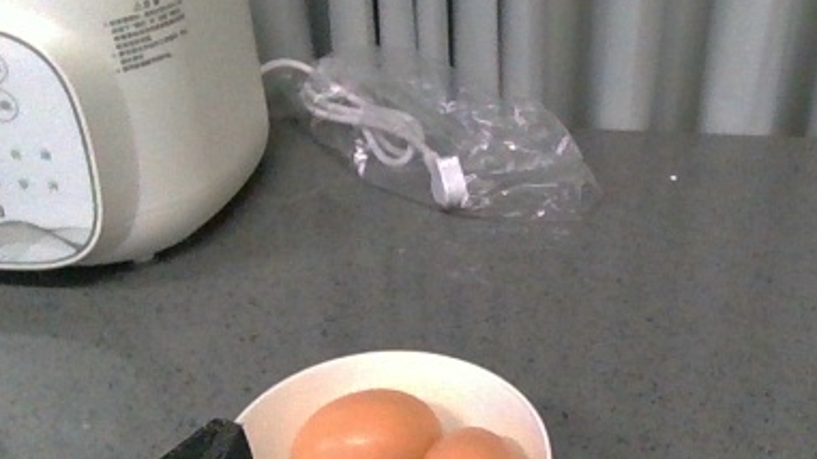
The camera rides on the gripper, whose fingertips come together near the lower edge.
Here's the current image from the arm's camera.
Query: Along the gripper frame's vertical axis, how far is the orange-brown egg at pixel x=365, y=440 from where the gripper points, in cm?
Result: In the gripper's frame, the vertical correction needed to align with the orange-brown egg at pixel x=365, y=440 is 15.1 cm down.
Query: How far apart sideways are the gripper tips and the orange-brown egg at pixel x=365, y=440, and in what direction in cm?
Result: The side-to-side move that centers the gripper on the orange-brown egg at pixel x=365, y=440 is 6.3 cm to the left.
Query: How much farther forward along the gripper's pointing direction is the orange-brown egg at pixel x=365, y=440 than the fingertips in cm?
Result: The approach depth from the fingertips to the orange-brown egg at pixel x=365, y=440 is about 16.8 cm.
